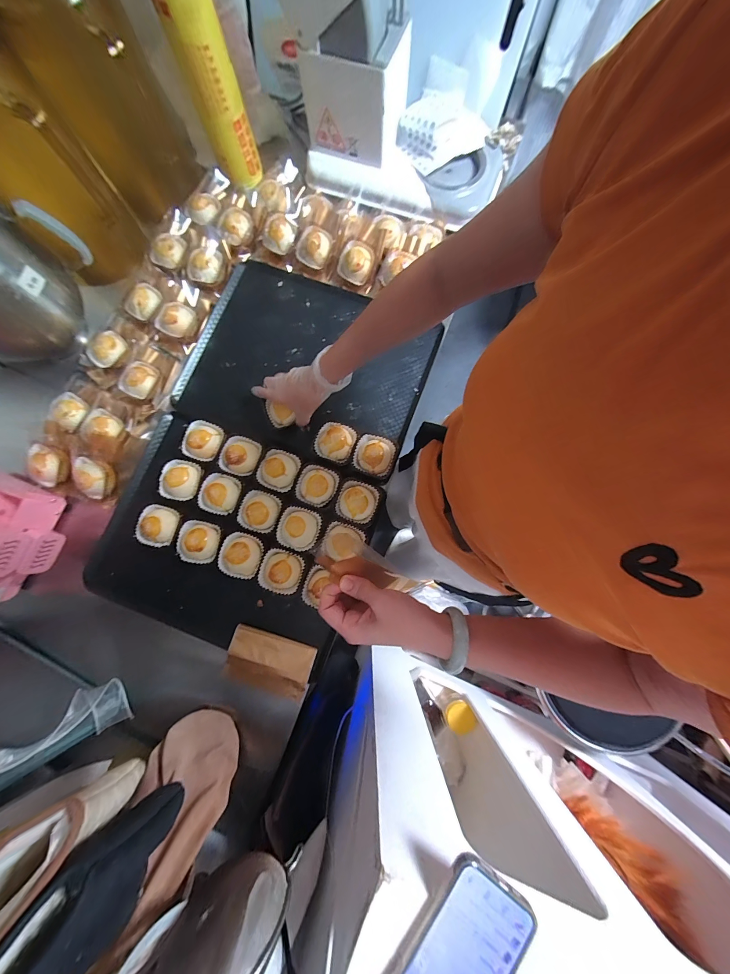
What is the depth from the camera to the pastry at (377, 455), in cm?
55.3
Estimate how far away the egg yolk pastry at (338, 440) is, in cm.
56.0
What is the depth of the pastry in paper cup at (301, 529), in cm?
51.5
